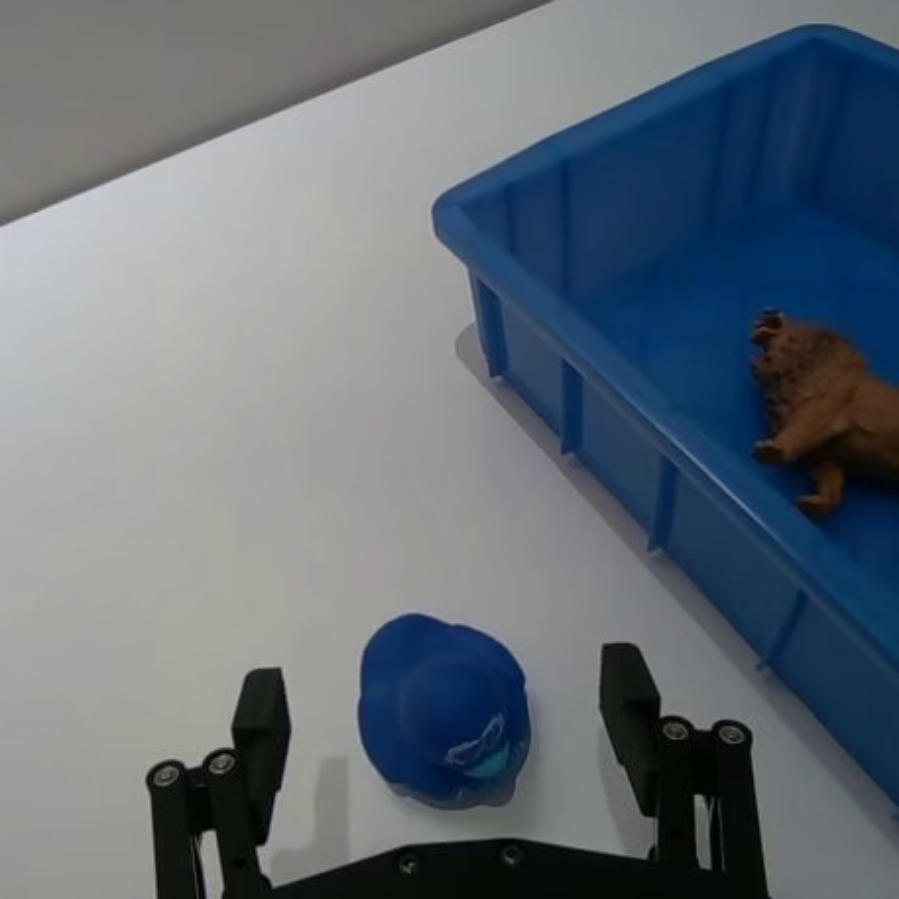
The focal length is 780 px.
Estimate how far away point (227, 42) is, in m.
0.443
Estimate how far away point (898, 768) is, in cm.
18.1
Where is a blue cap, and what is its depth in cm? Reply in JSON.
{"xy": [443, 709], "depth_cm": 18.2}
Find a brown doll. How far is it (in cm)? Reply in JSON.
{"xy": [840, 421], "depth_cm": 22.9}
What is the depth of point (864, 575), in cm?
15.6
